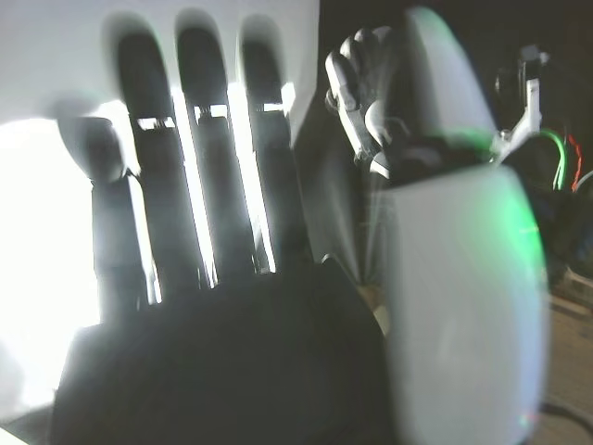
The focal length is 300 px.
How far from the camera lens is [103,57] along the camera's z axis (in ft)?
0.895

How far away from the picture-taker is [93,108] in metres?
0.289

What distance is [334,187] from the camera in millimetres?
799

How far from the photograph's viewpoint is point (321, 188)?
2.609 ft

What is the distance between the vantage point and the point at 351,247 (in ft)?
3.070

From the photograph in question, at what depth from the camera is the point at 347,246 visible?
928 millimetres
